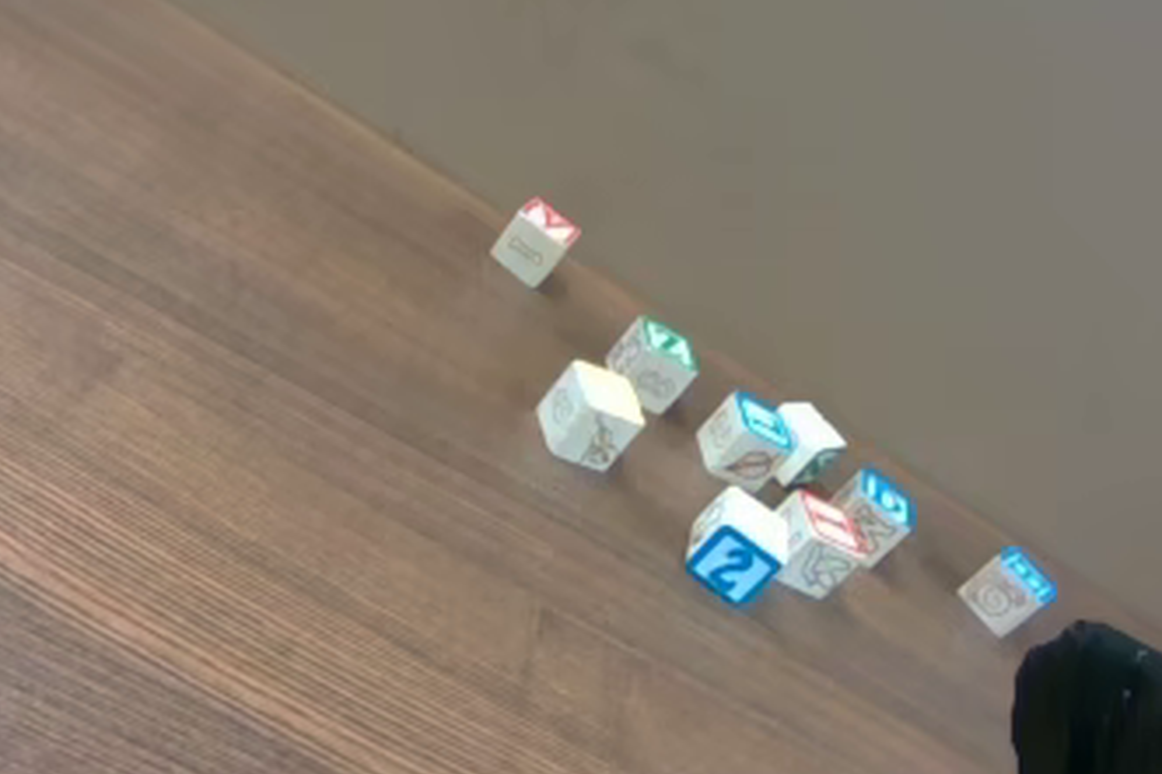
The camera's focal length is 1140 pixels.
[INFO] the blue-edged cube at (x=733, y=555) grip opening: 4.1 cm
[INFO] camera-to-pale airplane cube at (x=540, y=232) distance: 57.1 cm
[INFO] Euclidean the blue-edged cube at (x=733, y=555)–the pale airplane cube at (x=540, y=232): 19.3 cm
